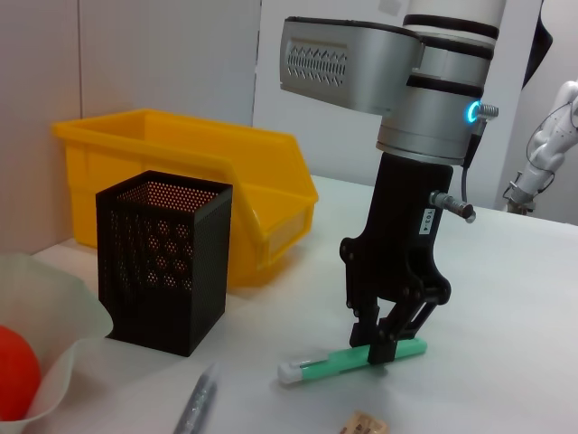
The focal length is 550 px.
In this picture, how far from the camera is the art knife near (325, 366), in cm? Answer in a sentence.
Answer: Looking through the camera, the art knife near (325, 366) is about 37.4 centimeters away.
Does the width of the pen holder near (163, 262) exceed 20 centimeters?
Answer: Nope.
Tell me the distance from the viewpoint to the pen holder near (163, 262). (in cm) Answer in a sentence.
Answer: The pen holder near (163, 262) has a depth from the camera of 36.9 centimeters.
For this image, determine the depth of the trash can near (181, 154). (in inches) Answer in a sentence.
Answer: The trash can near (181, 154) appears at a camera distance of 18.0 inches.
